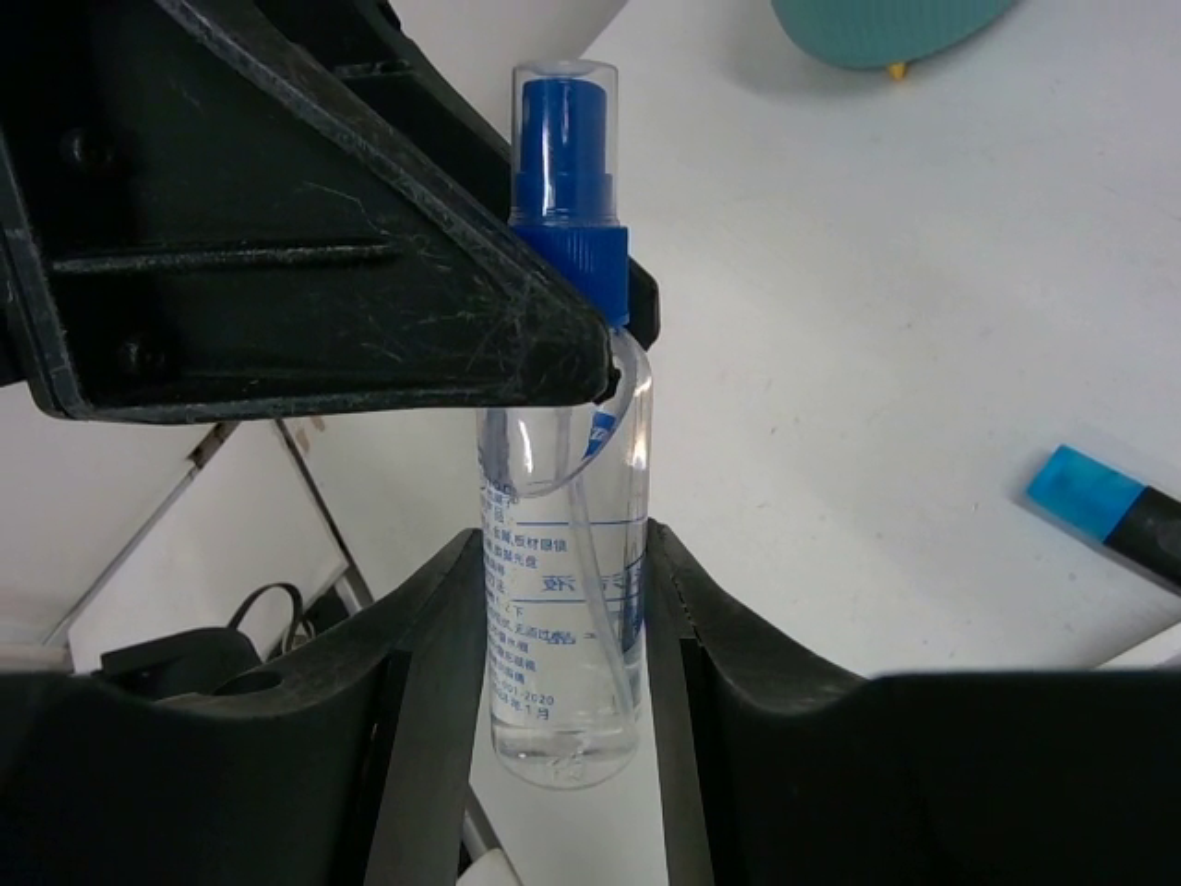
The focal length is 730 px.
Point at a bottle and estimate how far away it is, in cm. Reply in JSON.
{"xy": [563, 471], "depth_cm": 11.9}
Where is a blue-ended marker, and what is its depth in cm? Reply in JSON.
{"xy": [1097, 499], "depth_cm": 27.2}
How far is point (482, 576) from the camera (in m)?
0.130
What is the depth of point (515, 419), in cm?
11.9
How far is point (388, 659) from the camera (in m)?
0.081
